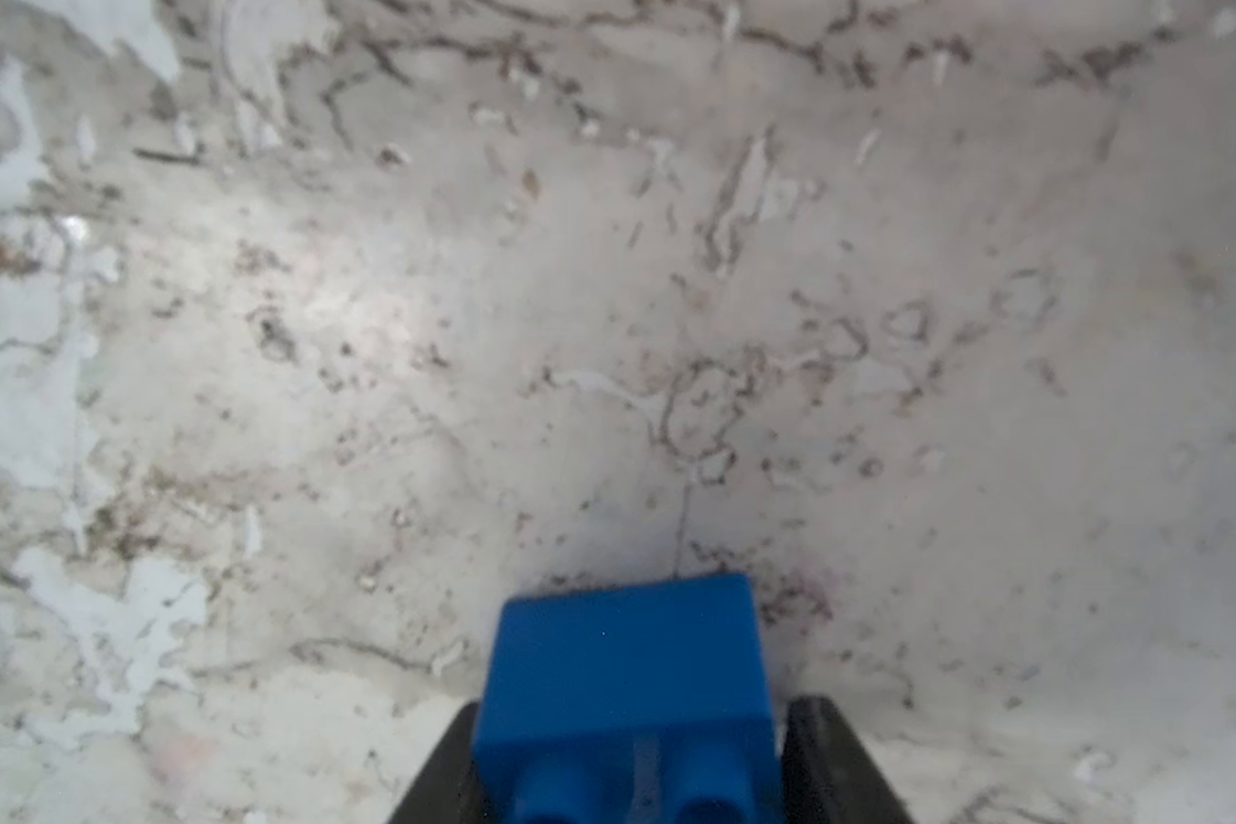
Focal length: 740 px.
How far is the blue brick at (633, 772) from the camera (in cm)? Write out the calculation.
True size ≈ 3.2 cm
Edge pixels: (487, 790), (775, 755)
Size in the image = √((775 − 487)² + (790 − 755)²) = 290 px
Depth = focal length × true size ÷ size in the image = 740 × 3.2 ÷ 290 = 8.2 cm
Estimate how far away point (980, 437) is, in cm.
8.4
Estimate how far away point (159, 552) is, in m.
0.09
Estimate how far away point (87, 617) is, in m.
0.10
